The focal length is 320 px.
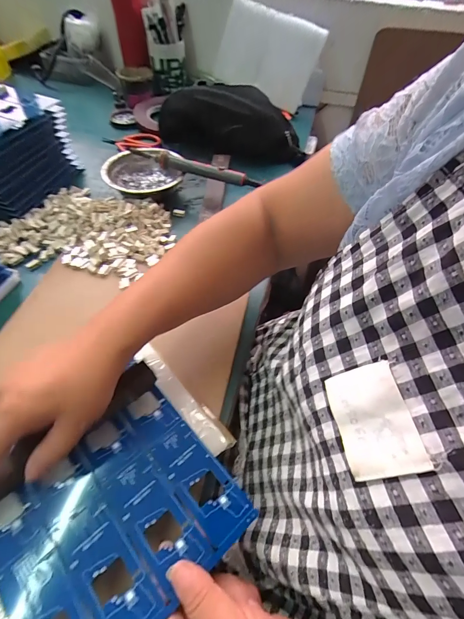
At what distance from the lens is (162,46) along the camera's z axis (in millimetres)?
587

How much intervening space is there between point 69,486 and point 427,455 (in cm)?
25.3

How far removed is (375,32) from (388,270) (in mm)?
683

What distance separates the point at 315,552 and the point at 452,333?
169 millimetres

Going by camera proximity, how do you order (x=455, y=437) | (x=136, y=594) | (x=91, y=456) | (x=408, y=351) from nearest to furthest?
(x=455, y=437) → (x=408, y=351) → (x=136, y=594) → (x=91, y=456)

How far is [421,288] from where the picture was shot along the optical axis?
0.569ft

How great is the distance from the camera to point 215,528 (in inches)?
9.36

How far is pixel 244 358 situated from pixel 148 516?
7.16 inches

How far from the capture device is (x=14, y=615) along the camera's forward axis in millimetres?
205

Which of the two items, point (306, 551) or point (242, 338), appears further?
point (242, 338)

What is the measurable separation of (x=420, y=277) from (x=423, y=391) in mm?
62

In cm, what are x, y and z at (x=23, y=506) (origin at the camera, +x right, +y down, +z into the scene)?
(-15.9, 15.0, 24.3)

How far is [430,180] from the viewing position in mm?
189

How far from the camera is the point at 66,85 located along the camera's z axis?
675mm

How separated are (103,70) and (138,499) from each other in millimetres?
669

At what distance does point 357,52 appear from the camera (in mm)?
628

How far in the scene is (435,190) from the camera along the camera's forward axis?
0.186 m

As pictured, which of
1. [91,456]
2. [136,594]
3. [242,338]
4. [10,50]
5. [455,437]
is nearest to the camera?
[455,437]

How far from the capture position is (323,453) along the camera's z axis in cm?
19.8

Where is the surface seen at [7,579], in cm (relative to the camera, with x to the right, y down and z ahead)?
(-15.2, 18.3, 21.6)

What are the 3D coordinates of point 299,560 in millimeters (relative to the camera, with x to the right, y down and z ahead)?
(46, 172, 219)

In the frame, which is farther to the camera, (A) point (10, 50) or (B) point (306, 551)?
(A) point (10, 50)
